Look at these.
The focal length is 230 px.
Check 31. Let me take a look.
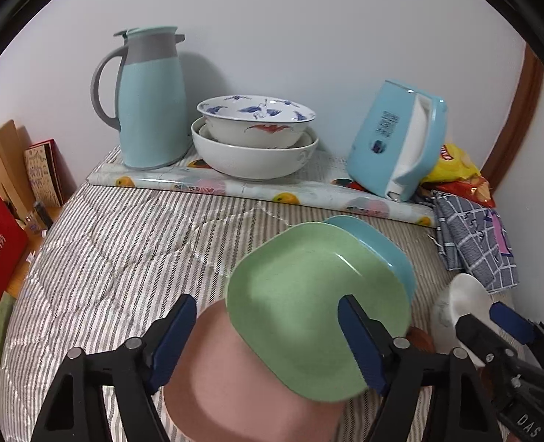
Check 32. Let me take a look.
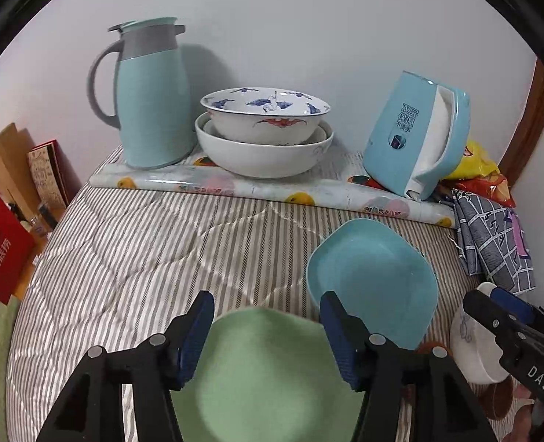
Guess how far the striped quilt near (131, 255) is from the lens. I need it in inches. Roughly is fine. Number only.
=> 9
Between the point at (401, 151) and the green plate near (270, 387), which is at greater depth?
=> point at (401, 151)
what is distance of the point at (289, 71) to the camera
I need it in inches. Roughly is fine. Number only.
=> 13
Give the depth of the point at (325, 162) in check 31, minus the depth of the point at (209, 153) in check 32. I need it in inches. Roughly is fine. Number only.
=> 6
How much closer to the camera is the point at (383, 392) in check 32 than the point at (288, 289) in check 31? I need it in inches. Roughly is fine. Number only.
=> 6
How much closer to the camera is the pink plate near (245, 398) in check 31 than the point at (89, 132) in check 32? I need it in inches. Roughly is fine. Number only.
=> 10
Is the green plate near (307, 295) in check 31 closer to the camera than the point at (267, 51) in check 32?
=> Yes.
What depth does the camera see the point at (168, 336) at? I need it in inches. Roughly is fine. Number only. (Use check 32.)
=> 3
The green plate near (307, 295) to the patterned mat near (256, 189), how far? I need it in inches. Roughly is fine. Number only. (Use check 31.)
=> 7
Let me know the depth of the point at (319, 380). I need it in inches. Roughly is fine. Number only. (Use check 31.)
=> 5
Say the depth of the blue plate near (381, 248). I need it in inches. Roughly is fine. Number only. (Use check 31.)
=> 10
